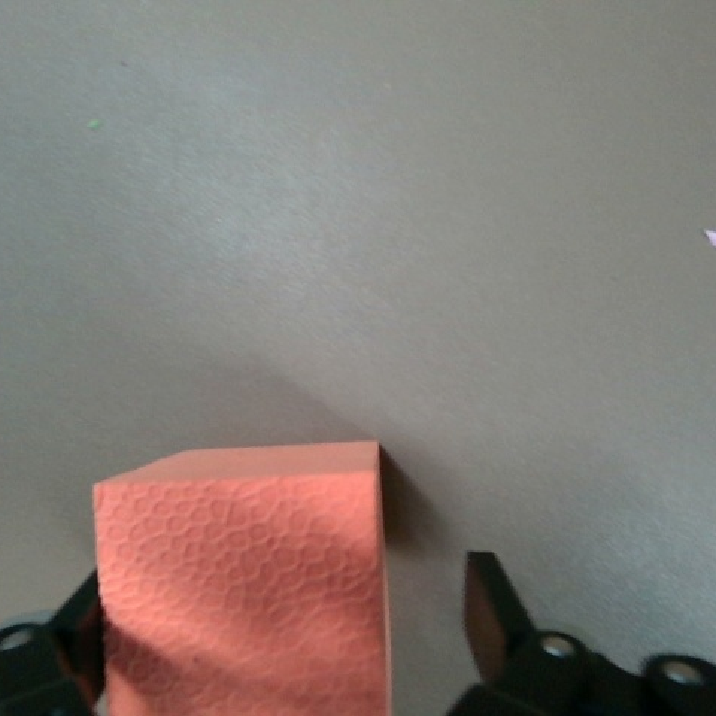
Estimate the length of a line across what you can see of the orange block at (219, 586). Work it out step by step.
Real span ≈ 5.9 cm
Edge pixels: (100, 593), (385, 577)
Span in the image = sqrt((385 - 100)^2 + (593 - 577)^2) = 285 px
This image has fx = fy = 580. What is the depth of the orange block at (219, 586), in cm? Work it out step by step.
Depth = focal length * real span / span in the image = 580 * 5.9 / 285 = 12.0 cm
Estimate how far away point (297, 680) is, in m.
0.117
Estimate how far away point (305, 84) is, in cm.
18.0
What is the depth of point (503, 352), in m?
0.175
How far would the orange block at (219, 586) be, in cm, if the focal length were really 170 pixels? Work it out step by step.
Depth = focal length * real span / span in the image = 170 * 5.9 / 285 = 3.5 cm
